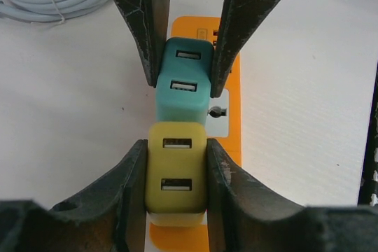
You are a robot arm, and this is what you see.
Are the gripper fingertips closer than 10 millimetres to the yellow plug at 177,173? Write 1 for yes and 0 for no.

0

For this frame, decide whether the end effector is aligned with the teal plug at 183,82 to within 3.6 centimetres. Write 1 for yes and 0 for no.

1

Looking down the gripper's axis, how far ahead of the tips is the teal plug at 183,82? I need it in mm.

About 20 millimetres.

